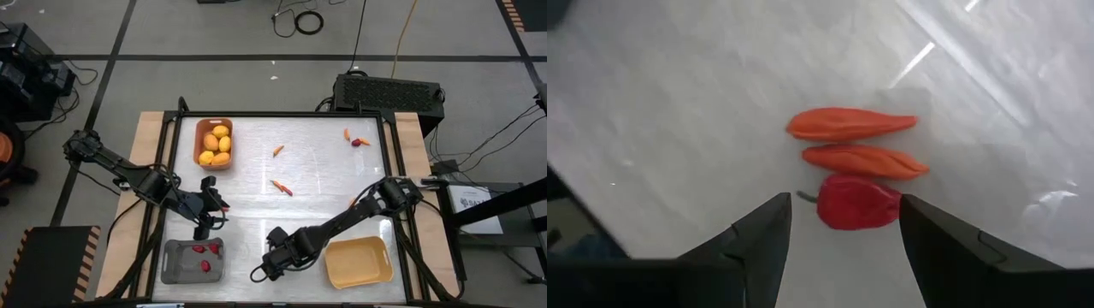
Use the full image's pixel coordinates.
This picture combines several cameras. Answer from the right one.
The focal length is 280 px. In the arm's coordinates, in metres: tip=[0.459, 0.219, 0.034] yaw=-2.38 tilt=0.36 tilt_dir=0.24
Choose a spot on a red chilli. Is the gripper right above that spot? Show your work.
Red chilli: at (858, 202)
Where the gripper would land: (854, 192)
Error right in the image ≈ 0.002 m
Error up in the image ≈ -0.004 m
Image right, in the arm's axes = (cos(yaw), sin(yaw)) = (cos(-2.38), sin(-2.38)) = (-0.724, -0.690)
Image up, in the arm's axes = (-sin(yaw), cos(yaw)) = (0.690, -0.724)
Move = error right × image right + error up × image up = 0.002 × (-0.724, -0.690) + (-0.004) × (0.690, -0.724) = (-0.004, 0.002) m
Goal = tip + move = (0.459, 0.219) + (-0.004, 0.002) = (0.455, 0.221) m
Distance to move = √((-0.004)² + 0.002²) = 0.004 m
Lined up (within 0.02 m)? 0.004 < 0.02, so yes
